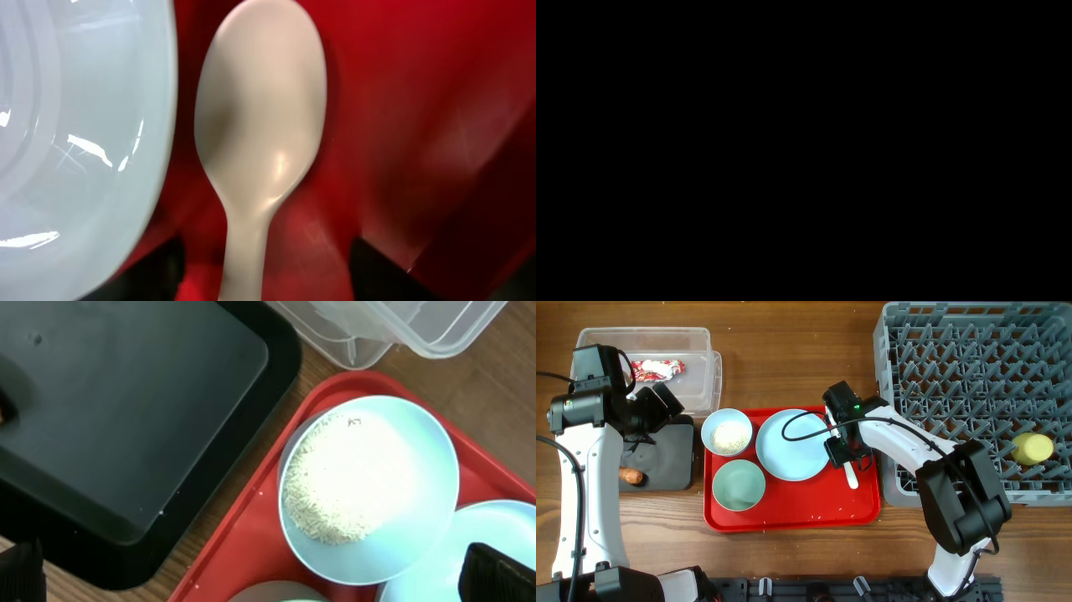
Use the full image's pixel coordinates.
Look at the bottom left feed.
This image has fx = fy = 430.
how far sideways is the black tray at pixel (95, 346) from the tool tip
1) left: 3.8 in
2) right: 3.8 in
1
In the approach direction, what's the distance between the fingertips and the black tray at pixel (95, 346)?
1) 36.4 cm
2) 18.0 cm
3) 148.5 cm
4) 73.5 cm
2
